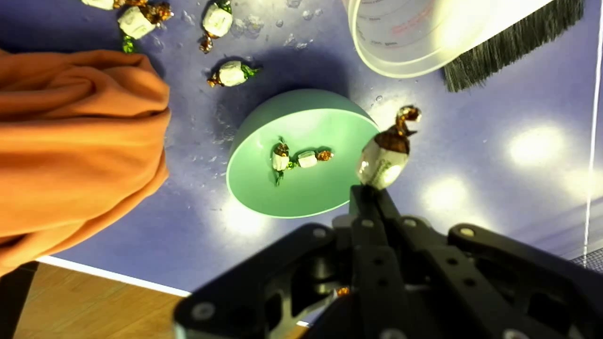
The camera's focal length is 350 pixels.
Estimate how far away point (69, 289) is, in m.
2.130
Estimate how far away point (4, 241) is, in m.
0.257
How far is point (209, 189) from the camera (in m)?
0.457
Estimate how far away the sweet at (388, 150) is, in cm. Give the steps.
Physical size ≈ 3.9 cm
Edge pixels: (365, 184), (418, 109)
Size in pixels = √((418 − 365)² + (184 − 109)²) = 92 px
Distance = focal length × physical size / size in pixels = 350 × 3.9 / 92 = 14.8 cm
